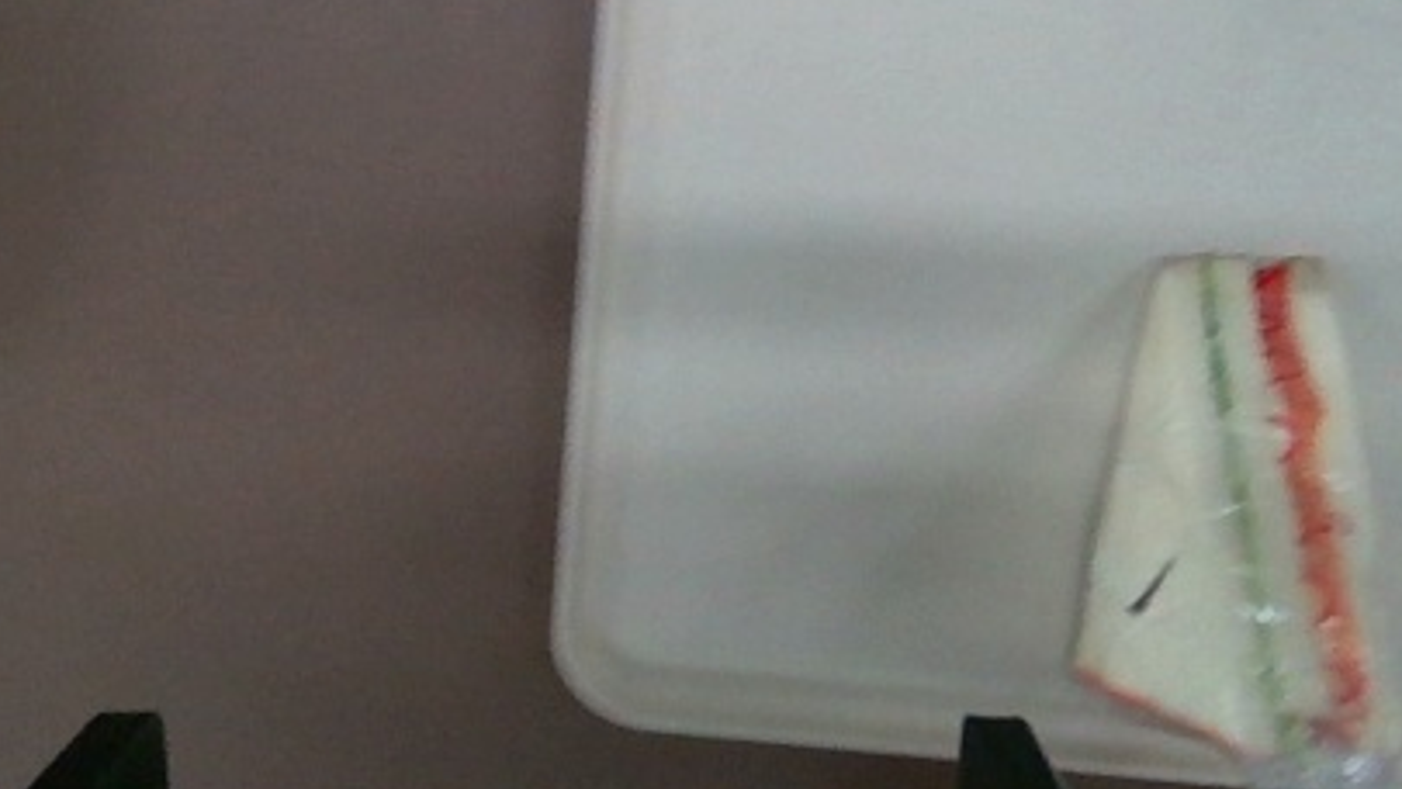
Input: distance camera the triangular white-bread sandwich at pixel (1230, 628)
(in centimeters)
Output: 35.8 centimeters
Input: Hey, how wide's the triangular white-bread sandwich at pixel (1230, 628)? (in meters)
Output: 0.073 meters
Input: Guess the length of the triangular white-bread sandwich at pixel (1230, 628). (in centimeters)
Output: 14.1 centimeters
